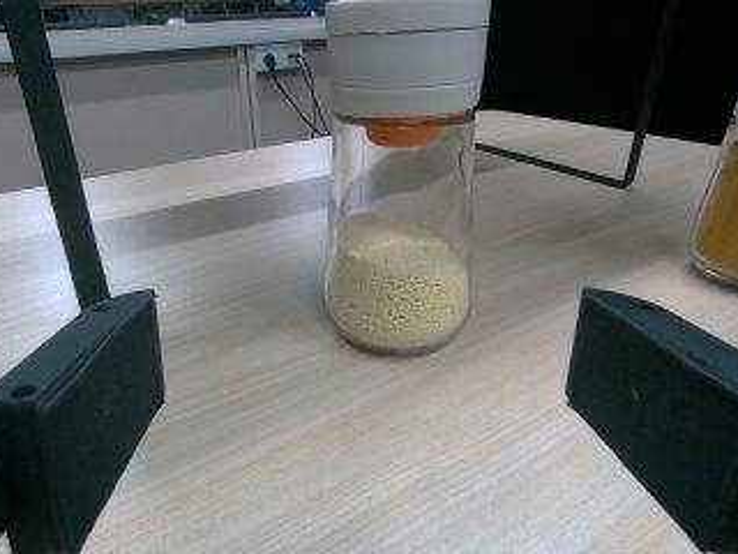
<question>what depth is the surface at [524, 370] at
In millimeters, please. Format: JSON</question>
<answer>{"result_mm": 184}</answer>
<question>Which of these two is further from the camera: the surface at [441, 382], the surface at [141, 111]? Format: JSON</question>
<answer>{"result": "surface at [141, 111]"}</answer>
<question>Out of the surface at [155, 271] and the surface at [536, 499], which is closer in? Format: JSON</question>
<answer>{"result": "surface at [536, 499]"}</answer>
